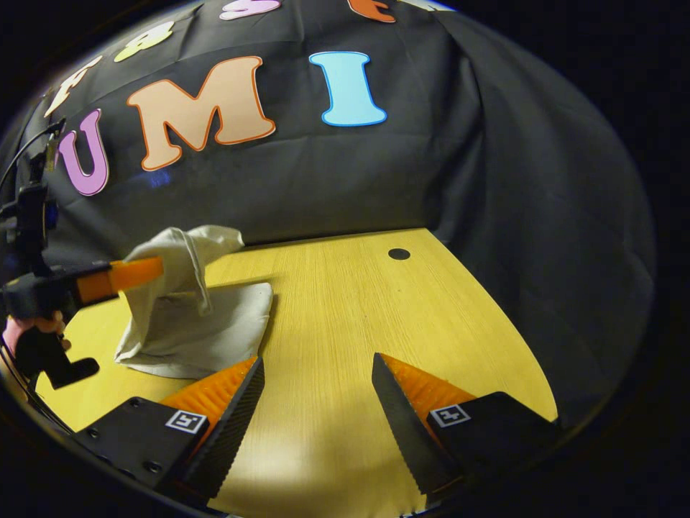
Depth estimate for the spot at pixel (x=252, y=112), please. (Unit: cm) ~40.0 centimeters
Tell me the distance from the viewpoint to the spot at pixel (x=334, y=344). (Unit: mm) ~337 millimeters
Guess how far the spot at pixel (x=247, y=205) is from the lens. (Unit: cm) ~52.7 centimeters
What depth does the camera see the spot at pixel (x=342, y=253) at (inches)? ~22.7 inches
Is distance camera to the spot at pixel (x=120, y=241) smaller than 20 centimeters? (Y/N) N
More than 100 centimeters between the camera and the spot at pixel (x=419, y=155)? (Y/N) N
